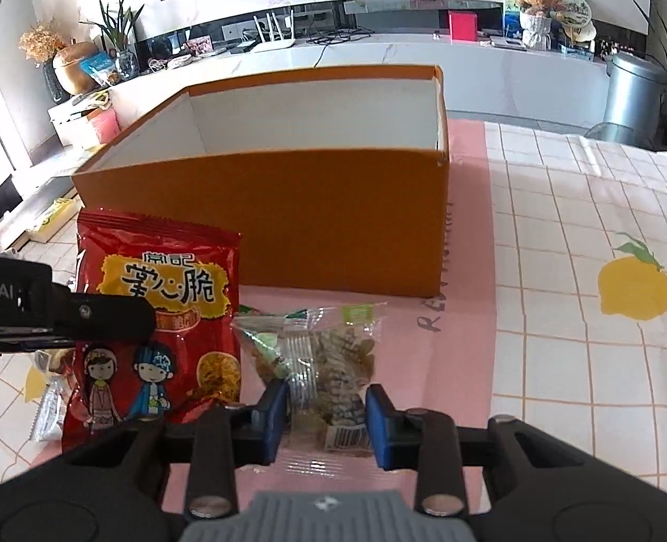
<question>Is it point x=560, y=361 or point x=405, y=52 that's closer to the camera?</question>
<answer>point x=560, y=361</answer>
<question>Is it point x=548, y=111 or point x=535, y=174 that's closer to the camera?</question>
<answer>point x=535, y=174</answer>
<question>Is it point x=114, y=272 or point x=84, y=72 that's closer to the camera?</question>
<answer>point x=114, y=272</answer>
<question>Now find how far point x=84, y=72 is from point x=560, y=361. Report lengths in meters. Roughly is fine. Digits only.</question>
<answer>2.5</answer>
<question>Please verify whether the lens is less than 2 metres from point x=567, y=106. Return a boolean.</question>
<answer>true</answer>
<question>Taking depth into account, what's the distance between point x=405, y=52 and point x=114, y=272 in meters? Roughly is fine. Digits only.</question>
<answer>1.6</answer>
